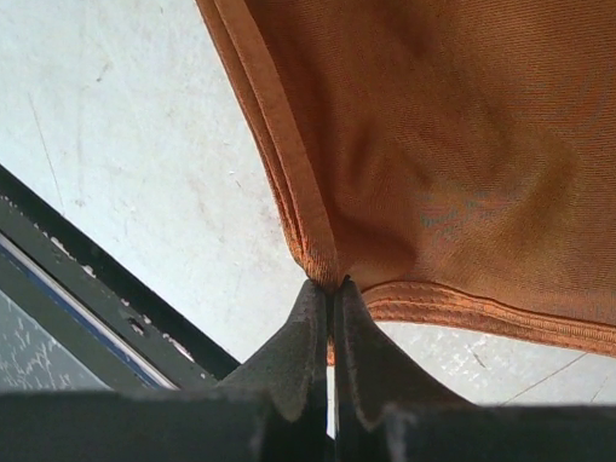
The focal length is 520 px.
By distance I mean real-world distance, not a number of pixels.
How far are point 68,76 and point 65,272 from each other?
0.153 meters

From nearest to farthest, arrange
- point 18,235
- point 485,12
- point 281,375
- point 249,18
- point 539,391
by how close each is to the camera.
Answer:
point 281,375 < point 485,12 < point 249,18 < point 539,391 < point 18,235

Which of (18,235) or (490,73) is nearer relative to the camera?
(490,73)

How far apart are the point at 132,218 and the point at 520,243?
0.196 m

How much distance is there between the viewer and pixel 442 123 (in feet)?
0.466

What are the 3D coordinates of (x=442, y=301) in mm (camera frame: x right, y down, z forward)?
(45, 24, 172)

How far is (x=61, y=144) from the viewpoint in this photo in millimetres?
273

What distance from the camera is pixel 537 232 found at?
143 mm

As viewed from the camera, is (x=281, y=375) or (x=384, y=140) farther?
(x=384, y=140)

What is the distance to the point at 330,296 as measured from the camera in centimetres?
13.0

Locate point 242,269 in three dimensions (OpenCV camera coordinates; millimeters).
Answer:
(-29, 17, 241)

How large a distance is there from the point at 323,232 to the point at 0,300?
16.05 inches

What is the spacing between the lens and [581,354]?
163mm

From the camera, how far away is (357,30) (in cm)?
14.1

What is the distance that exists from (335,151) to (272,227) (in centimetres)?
6.6

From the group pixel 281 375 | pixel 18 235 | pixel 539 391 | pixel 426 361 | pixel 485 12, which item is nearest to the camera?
pixel 281 375

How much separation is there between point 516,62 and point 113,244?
240mm

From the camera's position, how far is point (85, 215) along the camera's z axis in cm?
29.7

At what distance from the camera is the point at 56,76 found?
0.244 metres

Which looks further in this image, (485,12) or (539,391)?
(539,391)

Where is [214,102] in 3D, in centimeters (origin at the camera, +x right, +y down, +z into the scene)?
(-3.4, -4.8, 19.6)

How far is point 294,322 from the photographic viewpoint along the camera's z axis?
110 millimetres

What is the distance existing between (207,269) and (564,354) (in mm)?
162
